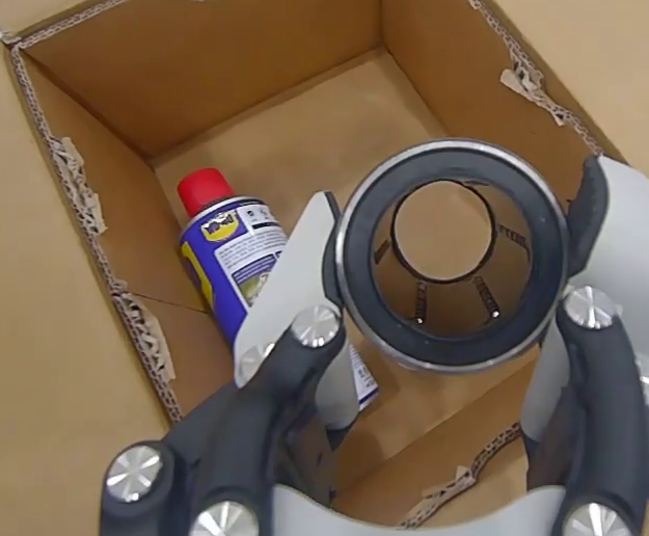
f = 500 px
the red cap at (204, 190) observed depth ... 0.358 meters
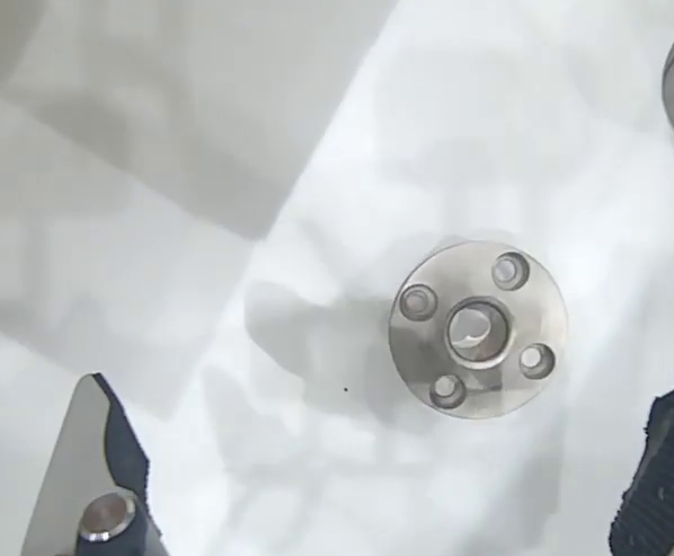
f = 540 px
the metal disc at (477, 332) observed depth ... 0.173 meters
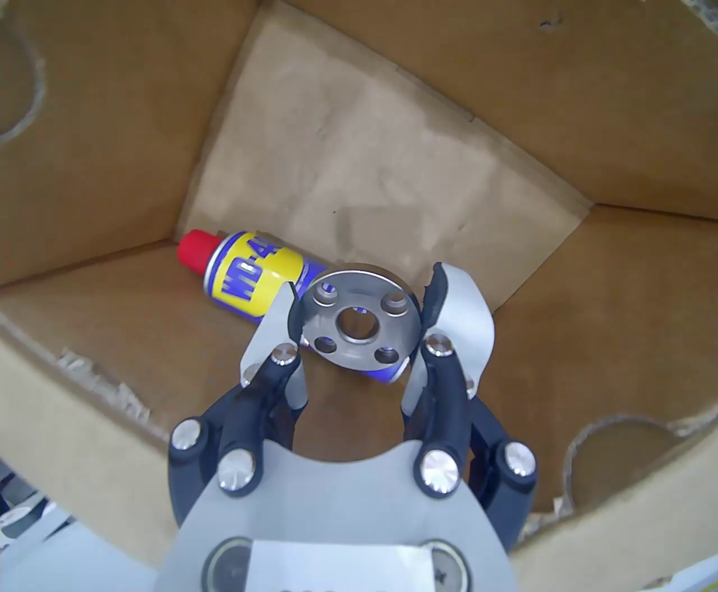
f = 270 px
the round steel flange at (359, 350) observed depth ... 0.125 meters
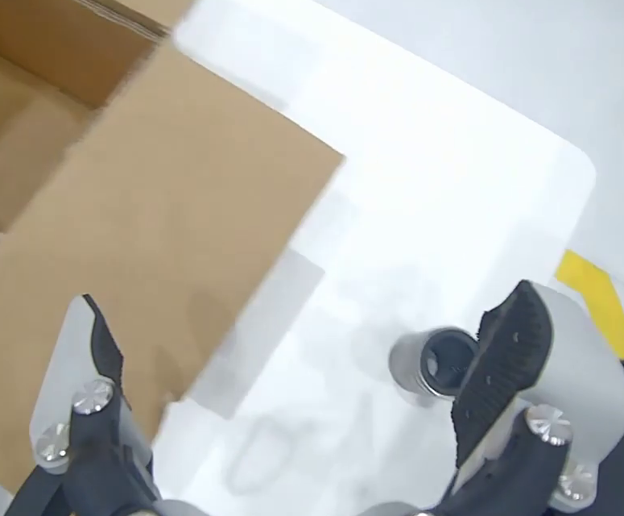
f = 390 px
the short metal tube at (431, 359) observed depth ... 0.281 meters
